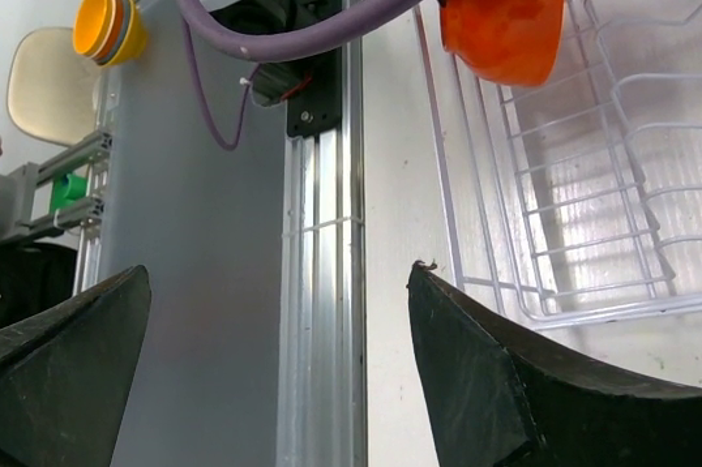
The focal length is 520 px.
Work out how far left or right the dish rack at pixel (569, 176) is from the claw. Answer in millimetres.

Right by 201 mm

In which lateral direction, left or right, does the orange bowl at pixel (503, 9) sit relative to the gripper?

Right

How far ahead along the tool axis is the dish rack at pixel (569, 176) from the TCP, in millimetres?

177 mm

